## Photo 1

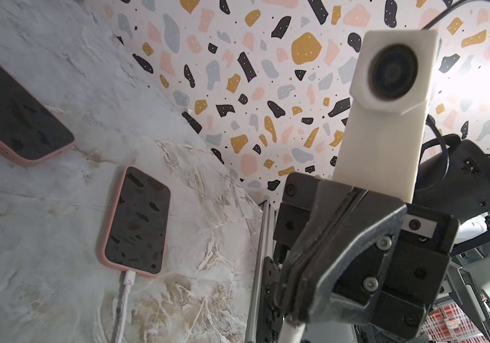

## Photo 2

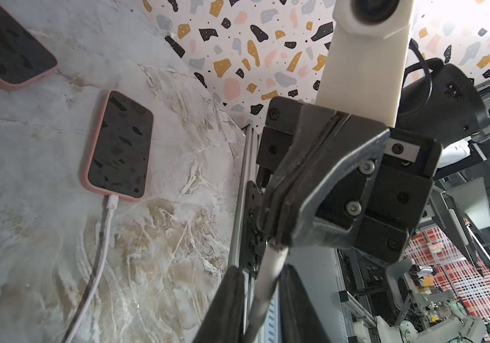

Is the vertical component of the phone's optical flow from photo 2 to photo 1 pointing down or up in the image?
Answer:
Down.
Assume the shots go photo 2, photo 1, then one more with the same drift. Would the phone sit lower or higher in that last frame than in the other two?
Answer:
Lower.
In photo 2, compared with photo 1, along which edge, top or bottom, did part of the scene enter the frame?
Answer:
Bottom.
